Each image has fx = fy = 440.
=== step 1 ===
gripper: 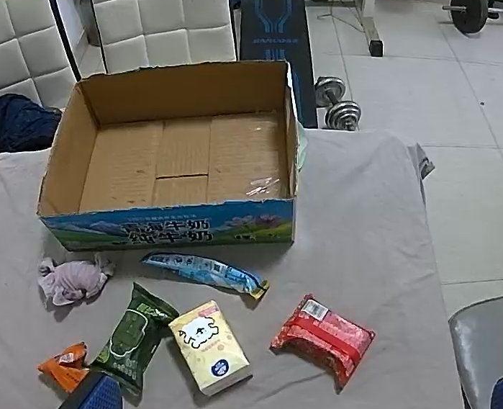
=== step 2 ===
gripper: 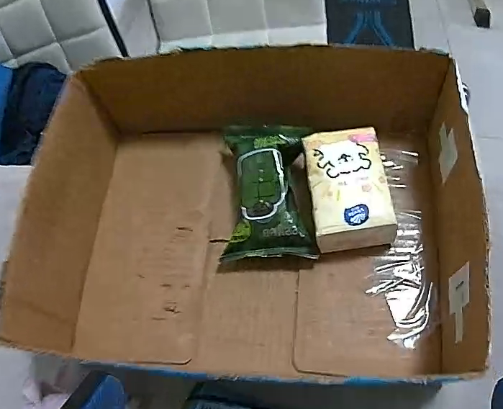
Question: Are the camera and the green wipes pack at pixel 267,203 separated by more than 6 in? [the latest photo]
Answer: Yes

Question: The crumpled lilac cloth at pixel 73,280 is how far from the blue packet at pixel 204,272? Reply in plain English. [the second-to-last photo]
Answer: Between the blue packet at pixel 204,272 and the crumpled lilac cloth at pixel 73,280, the distance is 6.8 in.

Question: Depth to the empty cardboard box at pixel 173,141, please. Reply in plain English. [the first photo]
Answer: From where the picture was taken, the empty cardboard box at pixel 173,141 is about 27.3 in away.

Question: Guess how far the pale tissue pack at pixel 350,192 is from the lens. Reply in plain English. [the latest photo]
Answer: The camera's distance to the pale tissue pack at pixel 350,192 comes out to 13.0 in.

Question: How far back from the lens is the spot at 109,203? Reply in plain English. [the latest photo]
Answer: The photo places the spot at 109,203 at a depth of 16.7 in.

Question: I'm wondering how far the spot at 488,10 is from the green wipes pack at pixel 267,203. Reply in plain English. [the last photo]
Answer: The straight-line distance between the green wipes pack at pixel 267,203 and the spot at 488,10 is 63.2 in.

